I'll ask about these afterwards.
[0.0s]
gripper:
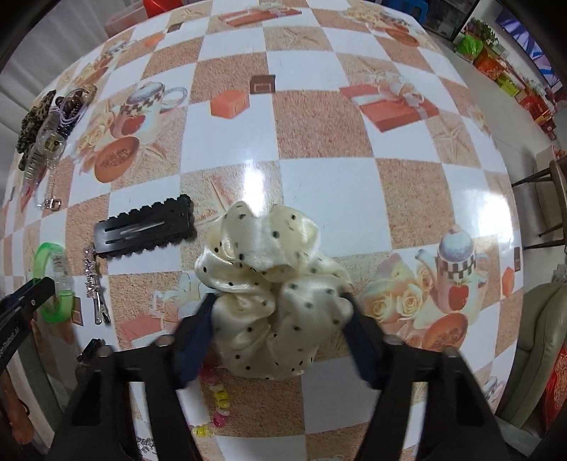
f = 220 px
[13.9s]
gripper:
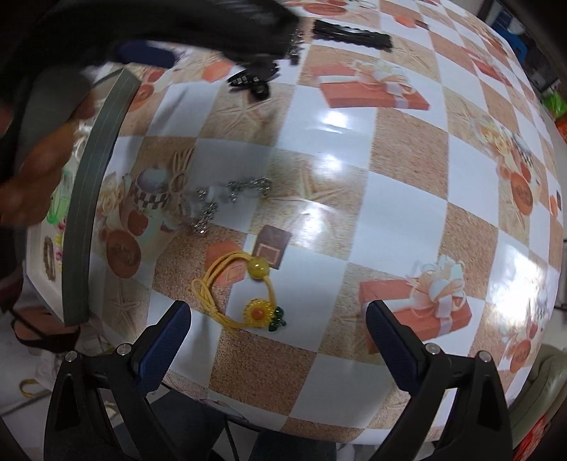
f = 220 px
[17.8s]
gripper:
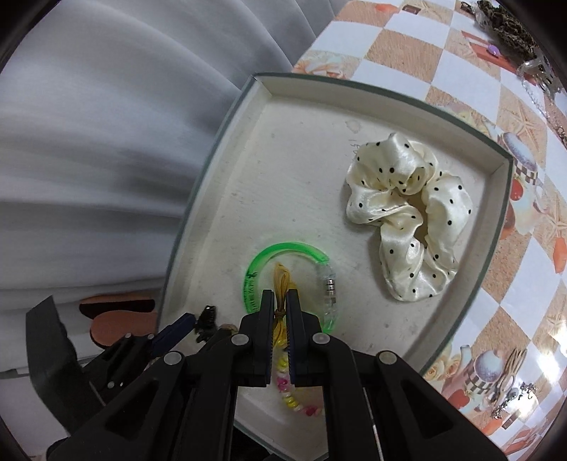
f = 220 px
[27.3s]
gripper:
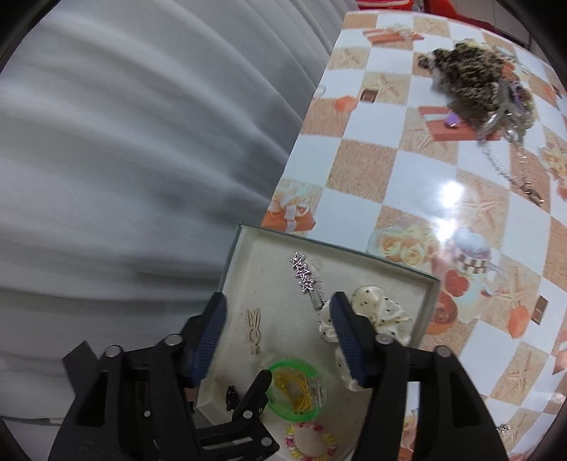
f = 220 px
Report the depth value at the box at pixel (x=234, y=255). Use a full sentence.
From the lens, the box at pixel (x=234, y=255) is about 24.8 cm away.
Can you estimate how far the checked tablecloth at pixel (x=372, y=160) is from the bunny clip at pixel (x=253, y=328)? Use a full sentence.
The bunny clip at pixel (x=253, y=328) and the checked tablecloth at pixel (x=372, y=160) are 23.2 cm apart.
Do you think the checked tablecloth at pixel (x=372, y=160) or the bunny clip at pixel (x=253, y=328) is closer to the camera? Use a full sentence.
In this photo, of the checked tablecloth at pixel (x=372, y=160) and the bunny clip at pixel (x=253, y=328), the one closer to the camera is the checked tablecloth.
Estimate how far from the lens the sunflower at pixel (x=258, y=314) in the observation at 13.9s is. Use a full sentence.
From the lens, the sunflower at pixel (x=258, y=314) in the observation at 13.9s is about 12.8 cm away.
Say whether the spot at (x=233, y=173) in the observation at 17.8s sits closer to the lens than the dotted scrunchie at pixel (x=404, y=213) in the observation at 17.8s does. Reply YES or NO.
NO
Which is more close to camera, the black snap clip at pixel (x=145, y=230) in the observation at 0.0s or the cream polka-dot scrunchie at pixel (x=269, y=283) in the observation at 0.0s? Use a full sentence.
Between the black snap clip at pixel (x=145, y=230) in the observation at 0.0s and the cream polka-dot scrunchie at pixel (x=269, y=283) in the observation at 0.0s, the lens is nearest to the cream polka-dot scrunchie.
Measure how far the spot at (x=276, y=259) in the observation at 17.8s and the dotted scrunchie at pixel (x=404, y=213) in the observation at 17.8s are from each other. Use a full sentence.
As the crow flies, the spot at (x=276, y=259) in the observation at 17.8s to the dotted scrunchie at pixel (x=404, y=213) in the observation at 17.8s is 9.8 cm.
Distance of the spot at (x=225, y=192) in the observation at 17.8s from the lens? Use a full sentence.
The spot at (x=225, y=192) in the observation at 17.8s has a depth from the camera of 19.6 cm.
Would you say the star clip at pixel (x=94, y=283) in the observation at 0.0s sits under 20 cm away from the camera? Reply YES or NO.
YES
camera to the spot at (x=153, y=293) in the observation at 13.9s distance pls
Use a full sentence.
The photo places the spot at (x=153, y=293) in the observation at 13.9s at a depth of 14.9 cm.
